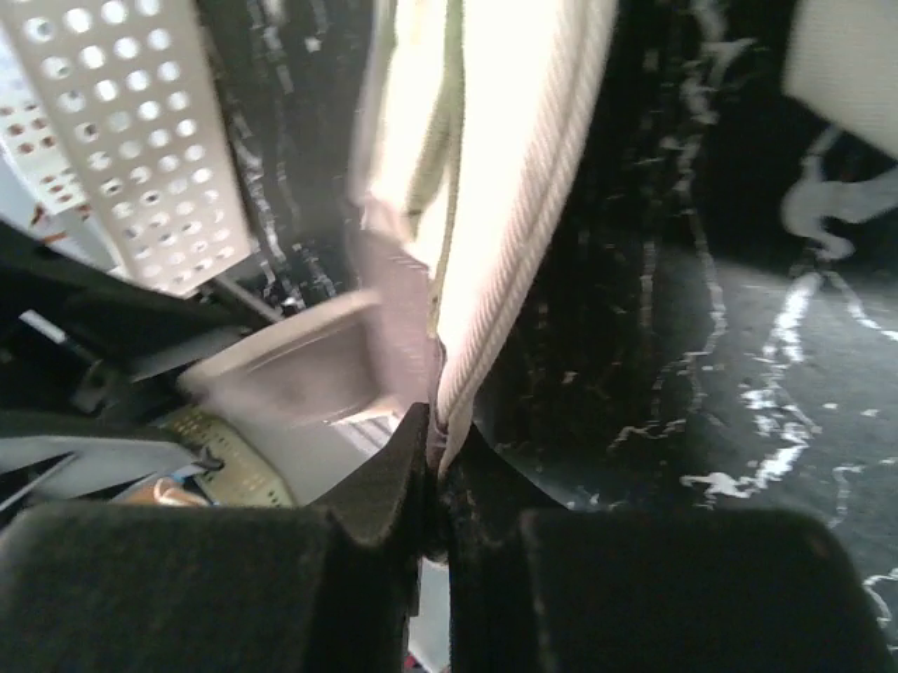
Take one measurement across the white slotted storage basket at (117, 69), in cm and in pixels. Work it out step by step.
True size ≈ 8.2 cm
Edge pixels: (62, 155), (219, 116)
Apparent size = √((219 - 62)² + (155 - 116)²) = 162 px
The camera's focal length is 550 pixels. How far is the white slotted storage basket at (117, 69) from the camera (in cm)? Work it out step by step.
Depth = focal length × true size / apparent size = 550 × 8.2 / 162 = 27.8 cm
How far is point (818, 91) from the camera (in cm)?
10.0
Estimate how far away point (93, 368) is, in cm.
24.4
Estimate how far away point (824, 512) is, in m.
0.158
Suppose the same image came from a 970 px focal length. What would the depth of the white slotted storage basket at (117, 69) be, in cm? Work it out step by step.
Depth = focal length × true size / apparent size = 970 × 8.2 / 162 = 49.1 cm
